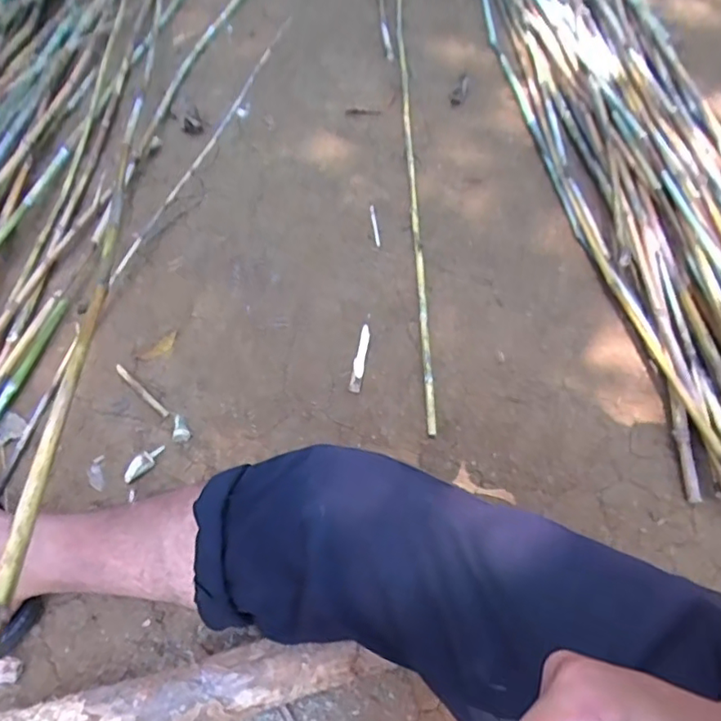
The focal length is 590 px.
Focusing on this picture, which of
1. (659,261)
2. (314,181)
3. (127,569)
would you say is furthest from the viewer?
(314,181)

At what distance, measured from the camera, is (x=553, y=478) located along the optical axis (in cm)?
80.0

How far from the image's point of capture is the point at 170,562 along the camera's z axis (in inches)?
21.64

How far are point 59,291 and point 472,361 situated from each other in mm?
664

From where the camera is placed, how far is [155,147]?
122.6 centimetres

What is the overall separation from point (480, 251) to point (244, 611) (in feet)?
2.634

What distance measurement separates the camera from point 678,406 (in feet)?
2.712

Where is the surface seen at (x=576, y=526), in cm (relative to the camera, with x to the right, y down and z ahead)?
(28.0, 21.4, 76.2)

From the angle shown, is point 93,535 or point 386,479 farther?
point 93,535

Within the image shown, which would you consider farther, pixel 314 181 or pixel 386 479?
pixel 314 181

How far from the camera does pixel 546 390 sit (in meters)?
0.907

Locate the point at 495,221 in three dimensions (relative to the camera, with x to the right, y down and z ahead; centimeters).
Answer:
(26.5, -27.1, 115.2)

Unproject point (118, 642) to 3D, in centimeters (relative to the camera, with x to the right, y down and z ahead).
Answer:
(-26.6, 31.0, 64.6)

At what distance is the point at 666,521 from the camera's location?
762 mm

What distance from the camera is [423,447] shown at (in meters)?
0.825

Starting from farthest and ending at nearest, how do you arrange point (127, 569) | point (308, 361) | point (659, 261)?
point (659, 261) → point (308, 361) → point (127, 569)

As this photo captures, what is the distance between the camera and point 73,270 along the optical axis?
97.6 cm

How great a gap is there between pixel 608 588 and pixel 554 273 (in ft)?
2.510

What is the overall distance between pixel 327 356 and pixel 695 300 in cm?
62.0

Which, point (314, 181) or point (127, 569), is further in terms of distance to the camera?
point (314, 181)

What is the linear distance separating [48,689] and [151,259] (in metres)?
0.671

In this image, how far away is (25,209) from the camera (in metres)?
1.074

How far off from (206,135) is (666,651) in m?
1.262
